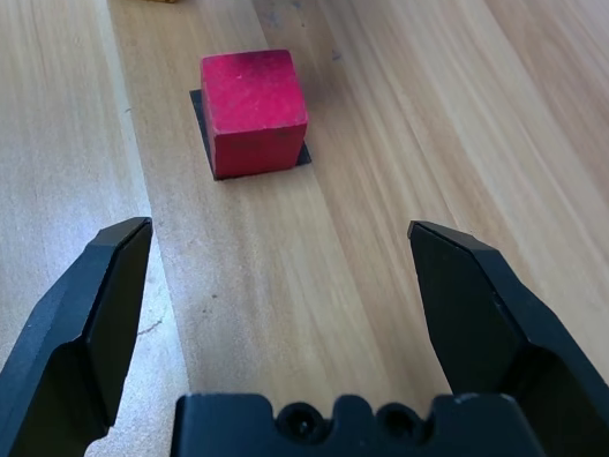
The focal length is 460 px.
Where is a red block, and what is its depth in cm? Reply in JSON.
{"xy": [255, 114], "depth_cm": 18.7}
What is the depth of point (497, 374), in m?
0.087
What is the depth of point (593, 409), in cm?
7.0
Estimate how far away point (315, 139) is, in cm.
22.9
